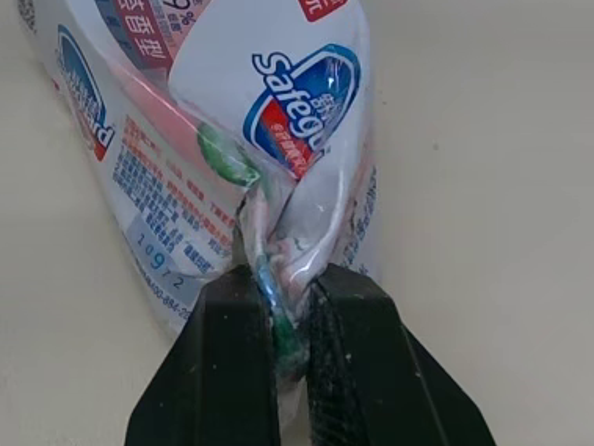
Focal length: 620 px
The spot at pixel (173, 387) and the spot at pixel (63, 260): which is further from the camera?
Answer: It would be the spot at pixel (63, 260).
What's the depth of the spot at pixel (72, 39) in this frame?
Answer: The spot at pixel (72, 39) sits about 11.2 cm away.
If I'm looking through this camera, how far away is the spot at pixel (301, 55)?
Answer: Somewhere near 10.6 cm.
